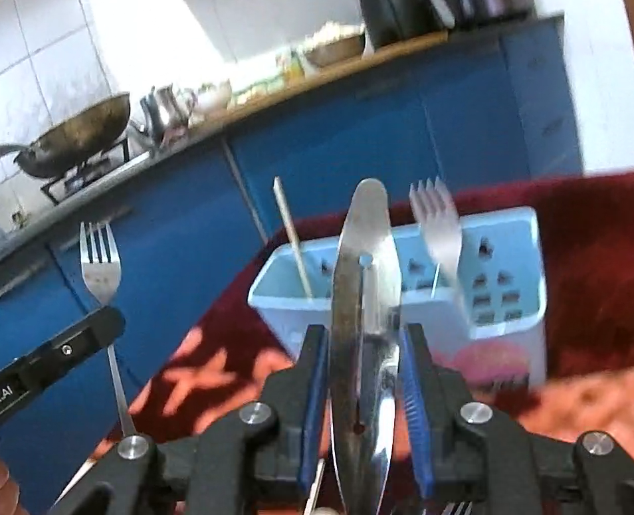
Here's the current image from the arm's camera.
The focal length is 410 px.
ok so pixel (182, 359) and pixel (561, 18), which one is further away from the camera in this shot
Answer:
Pixel (561, 18).
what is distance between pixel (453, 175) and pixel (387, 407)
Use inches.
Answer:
About 38.6 inches.
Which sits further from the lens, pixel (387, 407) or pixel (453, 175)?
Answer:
Pixel (453, 175).
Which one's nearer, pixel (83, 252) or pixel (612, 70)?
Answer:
Pixel (83, 252).
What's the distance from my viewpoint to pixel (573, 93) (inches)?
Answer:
About 47.4 inches.
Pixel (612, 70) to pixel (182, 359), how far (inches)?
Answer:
About 58.9 inches.
